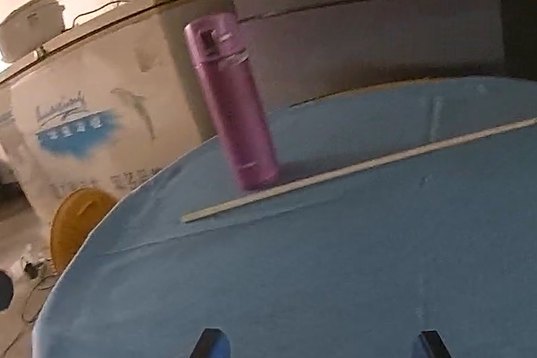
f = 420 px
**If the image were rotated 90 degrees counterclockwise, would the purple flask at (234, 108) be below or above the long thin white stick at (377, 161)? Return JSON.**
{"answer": "below"}

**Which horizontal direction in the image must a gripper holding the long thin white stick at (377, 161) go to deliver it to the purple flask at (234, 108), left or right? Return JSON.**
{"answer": "left"}

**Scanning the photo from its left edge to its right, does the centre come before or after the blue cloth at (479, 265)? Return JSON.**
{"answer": "before"}

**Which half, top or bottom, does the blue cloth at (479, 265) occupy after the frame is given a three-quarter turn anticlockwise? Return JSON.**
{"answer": "bottom"}

